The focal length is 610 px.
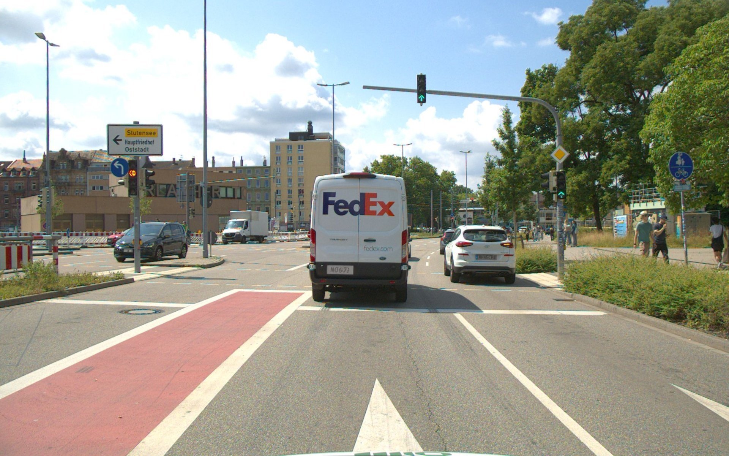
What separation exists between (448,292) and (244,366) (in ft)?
28.7

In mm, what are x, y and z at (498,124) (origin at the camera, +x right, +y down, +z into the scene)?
(5875, -4363, 28107)

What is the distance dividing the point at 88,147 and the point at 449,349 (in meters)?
15.2

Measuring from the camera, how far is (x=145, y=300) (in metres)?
12.6

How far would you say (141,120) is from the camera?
19762 millimetres

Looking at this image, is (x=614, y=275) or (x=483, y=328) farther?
(x=614, y=275)

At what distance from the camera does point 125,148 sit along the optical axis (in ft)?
63.6

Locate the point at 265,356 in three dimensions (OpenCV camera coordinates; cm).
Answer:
(-125, 150, 730)

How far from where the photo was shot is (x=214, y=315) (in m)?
10.5

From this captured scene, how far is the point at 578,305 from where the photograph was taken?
12324 millimetres

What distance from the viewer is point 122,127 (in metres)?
19.4

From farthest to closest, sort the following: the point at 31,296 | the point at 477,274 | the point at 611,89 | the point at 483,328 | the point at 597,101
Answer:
the point at 597,101 > the point at 611,89 > the point at 477,274 > the point at 31,296 > the point at 483,328

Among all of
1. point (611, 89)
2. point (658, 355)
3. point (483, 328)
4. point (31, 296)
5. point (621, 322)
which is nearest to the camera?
point (658, 355)

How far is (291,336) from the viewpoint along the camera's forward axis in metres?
8.70

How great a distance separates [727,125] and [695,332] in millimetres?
10960

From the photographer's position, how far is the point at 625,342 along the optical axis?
830cm

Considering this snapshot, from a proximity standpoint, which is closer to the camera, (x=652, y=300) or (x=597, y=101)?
(x=652, y=300)

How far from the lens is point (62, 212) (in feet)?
197

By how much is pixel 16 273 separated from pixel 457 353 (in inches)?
441

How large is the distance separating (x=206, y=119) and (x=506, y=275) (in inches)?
635

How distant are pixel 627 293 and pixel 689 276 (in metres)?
1.63

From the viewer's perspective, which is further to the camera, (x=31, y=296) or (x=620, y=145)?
(x=620, y=145)

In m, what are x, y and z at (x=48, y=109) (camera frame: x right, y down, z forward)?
(-19.75, -6.71, 37.59)
